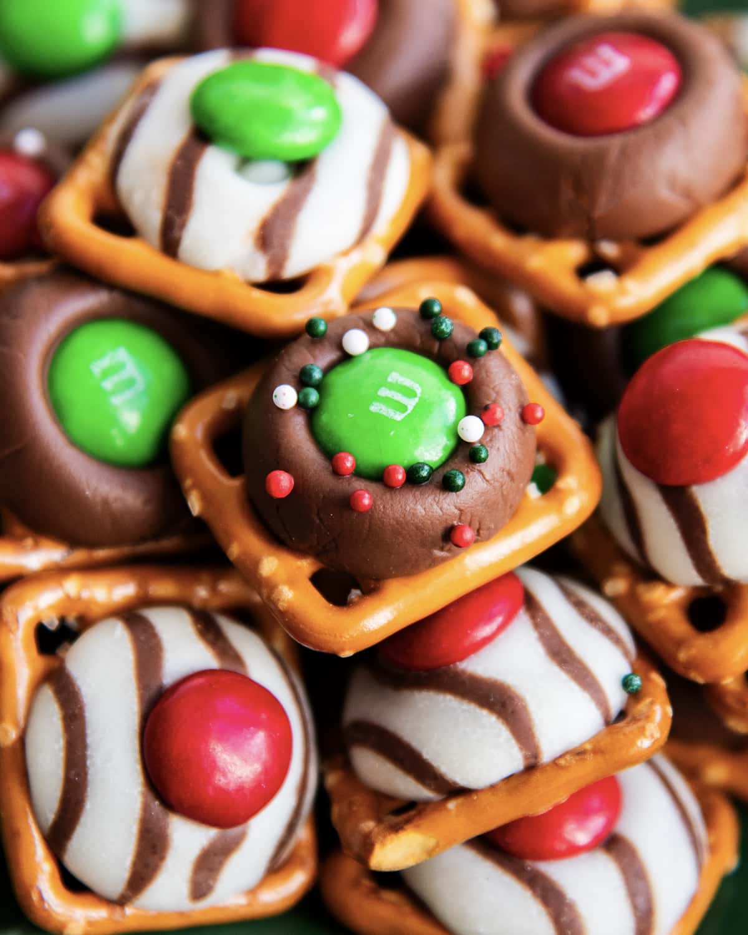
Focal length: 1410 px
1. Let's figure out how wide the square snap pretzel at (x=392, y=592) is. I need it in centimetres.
2.9 centimetres
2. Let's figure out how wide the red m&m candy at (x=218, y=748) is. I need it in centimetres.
1.3 centimetres
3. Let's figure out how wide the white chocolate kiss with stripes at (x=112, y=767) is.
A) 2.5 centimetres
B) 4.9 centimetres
A
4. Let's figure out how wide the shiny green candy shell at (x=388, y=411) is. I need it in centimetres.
1.3 centimetres
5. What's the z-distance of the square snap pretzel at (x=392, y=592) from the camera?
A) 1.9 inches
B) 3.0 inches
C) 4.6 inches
C
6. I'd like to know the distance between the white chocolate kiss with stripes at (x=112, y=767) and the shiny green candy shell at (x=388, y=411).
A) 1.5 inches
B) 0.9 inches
A
